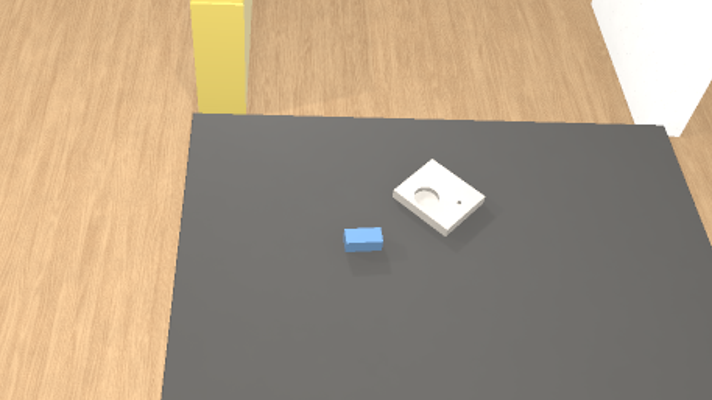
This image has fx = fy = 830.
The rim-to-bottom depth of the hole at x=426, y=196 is 0.3 inches.
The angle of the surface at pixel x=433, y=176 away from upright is 90°.
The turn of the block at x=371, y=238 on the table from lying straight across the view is 7°.
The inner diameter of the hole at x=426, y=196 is 1.4 inches.
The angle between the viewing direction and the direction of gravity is 39°.
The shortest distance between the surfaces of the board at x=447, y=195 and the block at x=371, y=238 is 2.7 inches.
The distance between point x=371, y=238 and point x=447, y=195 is 5.7 inches.
